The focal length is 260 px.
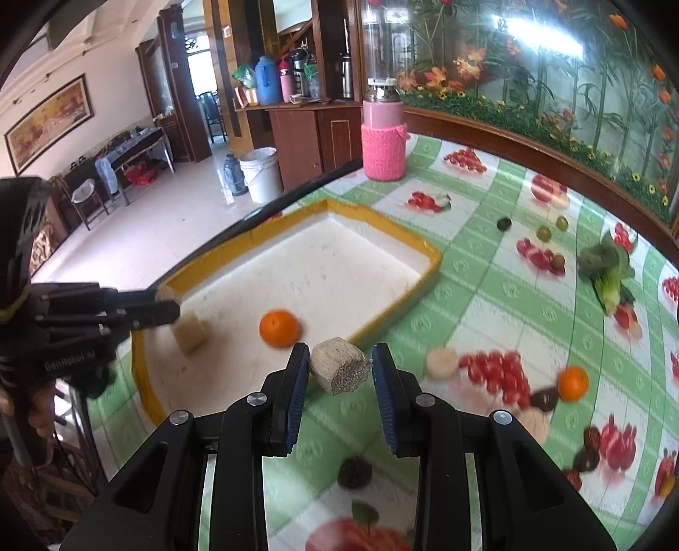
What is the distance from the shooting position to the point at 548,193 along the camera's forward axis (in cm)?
35.4

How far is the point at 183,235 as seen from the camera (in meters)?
1.759

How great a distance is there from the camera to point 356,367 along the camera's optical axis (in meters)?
0.109

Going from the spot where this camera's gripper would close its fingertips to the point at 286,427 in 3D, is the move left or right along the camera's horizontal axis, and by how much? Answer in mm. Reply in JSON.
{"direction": "left", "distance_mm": 17}

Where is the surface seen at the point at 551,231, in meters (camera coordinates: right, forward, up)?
(0.359, 0.322, 0.086)

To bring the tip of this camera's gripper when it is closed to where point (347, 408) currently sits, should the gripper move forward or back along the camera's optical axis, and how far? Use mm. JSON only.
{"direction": "forward", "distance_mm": 61}

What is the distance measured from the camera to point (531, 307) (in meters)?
0.234

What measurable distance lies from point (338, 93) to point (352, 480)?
1677 millimetres

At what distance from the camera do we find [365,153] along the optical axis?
1.367ft

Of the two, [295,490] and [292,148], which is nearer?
[295,490]

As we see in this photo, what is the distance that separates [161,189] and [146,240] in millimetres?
1214

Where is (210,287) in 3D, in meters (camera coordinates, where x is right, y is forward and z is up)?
(-0.151, 0.286, -0.006)

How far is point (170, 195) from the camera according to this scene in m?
2.366

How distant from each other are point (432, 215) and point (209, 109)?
4.590m

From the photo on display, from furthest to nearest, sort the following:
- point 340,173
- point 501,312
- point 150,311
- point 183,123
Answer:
1. point 183,123
2. point 340,173
3. point 501,312
4. point 150,311

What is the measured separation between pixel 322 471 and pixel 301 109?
5.042ft

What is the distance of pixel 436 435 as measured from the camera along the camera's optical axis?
6.0cm

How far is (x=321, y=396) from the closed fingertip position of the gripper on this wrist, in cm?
9.0

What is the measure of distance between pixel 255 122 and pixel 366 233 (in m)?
1.958

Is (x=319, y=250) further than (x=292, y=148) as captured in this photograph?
No

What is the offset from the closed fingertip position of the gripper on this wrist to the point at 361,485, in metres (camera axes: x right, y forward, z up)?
(0.015, 0.007, -0.100)

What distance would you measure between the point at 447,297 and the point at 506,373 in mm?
100

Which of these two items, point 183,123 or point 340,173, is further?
point 183,123

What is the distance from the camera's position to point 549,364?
18.6 centimetres

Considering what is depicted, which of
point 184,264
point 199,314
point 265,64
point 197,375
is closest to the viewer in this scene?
point 197,375

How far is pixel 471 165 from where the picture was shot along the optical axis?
0.443m

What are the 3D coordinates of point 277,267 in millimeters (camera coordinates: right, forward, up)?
(-70, 302, 18)
